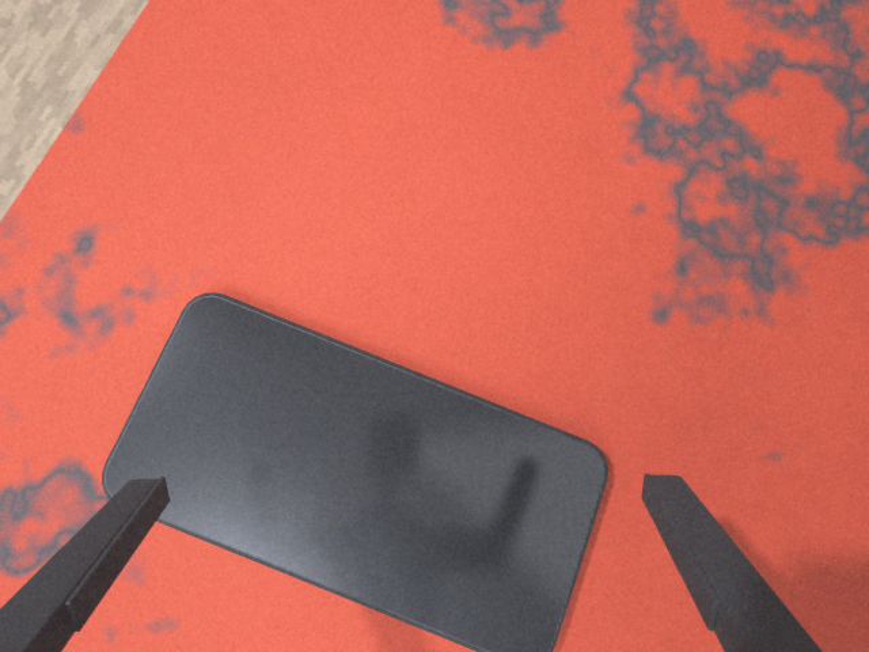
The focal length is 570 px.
Before approaching the spot at (x=538, y=508), the arm must first move 4.0 cm right and 4.1 cm down.
The approach-axis offset between the TCP and the phone is 4.6 cm.
The spot at (x=198, y=534) is located 8.6 cm from the end effector's fingertips.
To point right at the spot at (x=424, y=508), I need to shift 0.3 cm right and 4.0 cm down.
Along the gripper's pointing direction, the spot at (x=424, y=508) lies ahead of the fingertips by 4.2 cm.
The remaining forward travel before the fingers are even with the spot at (x=538, y=508) is 4.5 cm.
